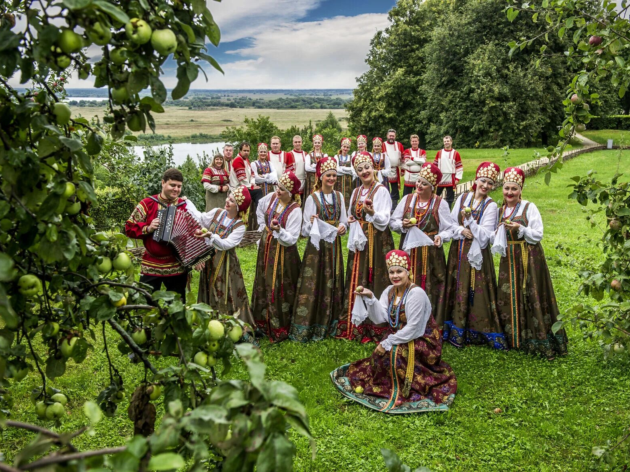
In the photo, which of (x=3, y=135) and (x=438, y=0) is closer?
(x=3, y=135)

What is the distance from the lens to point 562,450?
4325 mm

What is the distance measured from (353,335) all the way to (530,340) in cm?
200

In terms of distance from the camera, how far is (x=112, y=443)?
4.56m

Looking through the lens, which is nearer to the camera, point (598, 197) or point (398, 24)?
point (598, 197)

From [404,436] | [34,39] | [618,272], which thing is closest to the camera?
[34,39]

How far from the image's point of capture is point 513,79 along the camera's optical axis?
72.0 feet

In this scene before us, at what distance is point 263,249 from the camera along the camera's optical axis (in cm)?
640

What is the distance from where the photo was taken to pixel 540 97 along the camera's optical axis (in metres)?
22.5

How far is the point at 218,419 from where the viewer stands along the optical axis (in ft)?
3.62

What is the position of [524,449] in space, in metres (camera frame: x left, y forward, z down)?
(-1.70, 4.34, 1.74)

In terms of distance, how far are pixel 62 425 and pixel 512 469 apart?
3776mm

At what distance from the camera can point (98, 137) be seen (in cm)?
171

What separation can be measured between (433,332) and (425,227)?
1.49 m

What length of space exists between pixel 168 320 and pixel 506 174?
490 centimetres

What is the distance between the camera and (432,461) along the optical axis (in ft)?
13.8

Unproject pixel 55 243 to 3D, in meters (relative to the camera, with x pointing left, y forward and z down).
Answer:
(0.70, 1.46, 0.02)

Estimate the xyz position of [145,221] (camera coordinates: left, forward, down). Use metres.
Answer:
(1.71, 5.44, -0.15)

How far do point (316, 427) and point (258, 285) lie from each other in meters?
2.19

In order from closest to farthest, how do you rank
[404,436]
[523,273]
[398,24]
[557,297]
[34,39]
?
[34,39] < [404,436] < [523,273] < [557,297] < [398,24]

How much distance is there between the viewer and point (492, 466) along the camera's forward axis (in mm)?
4140

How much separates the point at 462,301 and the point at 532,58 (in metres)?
19.4

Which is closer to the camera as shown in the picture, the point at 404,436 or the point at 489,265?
the point at 404,436
